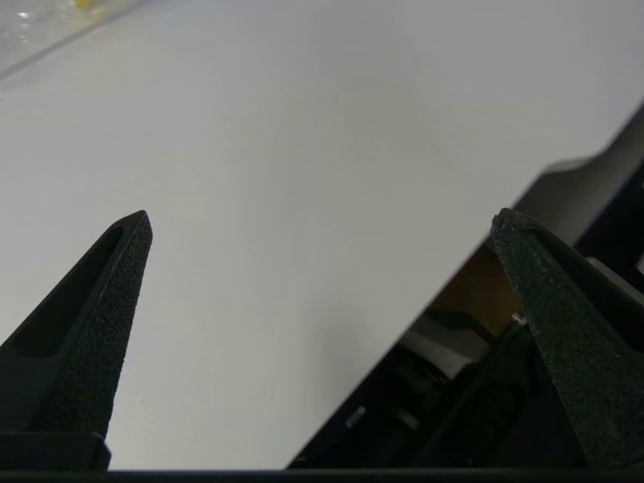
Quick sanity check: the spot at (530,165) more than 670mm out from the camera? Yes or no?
no
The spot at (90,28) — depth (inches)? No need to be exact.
13in
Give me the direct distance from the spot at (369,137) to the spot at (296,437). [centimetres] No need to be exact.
22cm
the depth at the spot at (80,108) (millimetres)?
298mm
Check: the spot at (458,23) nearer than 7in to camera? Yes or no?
no
